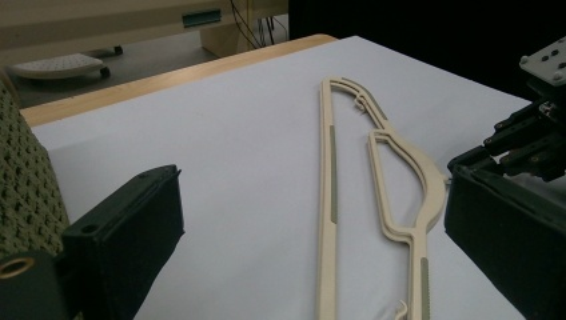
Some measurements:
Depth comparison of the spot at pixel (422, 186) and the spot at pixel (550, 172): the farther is the spot at pixel (422, 186).
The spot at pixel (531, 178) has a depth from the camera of thirty-three centimetres.
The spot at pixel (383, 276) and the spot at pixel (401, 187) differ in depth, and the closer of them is the spot at pixel (383, 276).
